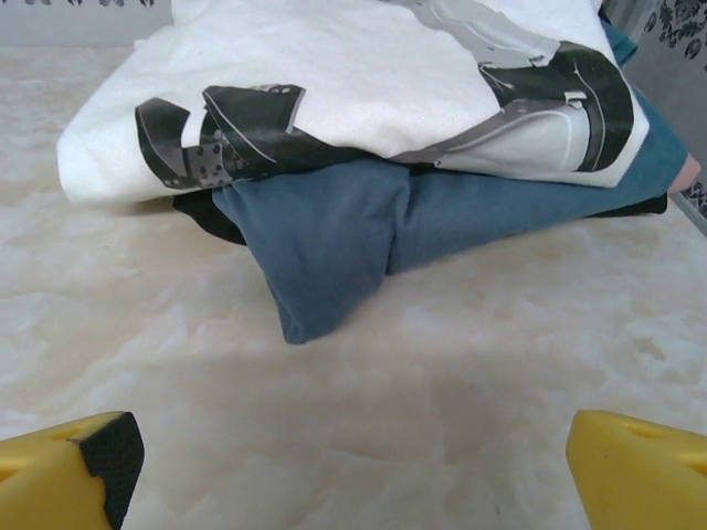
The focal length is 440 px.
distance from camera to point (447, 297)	218 millimetres
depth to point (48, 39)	386 millimetres
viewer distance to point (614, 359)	198 millimetres
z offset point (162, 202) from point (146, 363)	70 millimetres
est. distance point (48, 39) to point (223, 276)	340 millimetres
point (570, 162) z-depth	185 millimetres
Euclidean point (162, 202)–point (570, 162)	217 millimetres
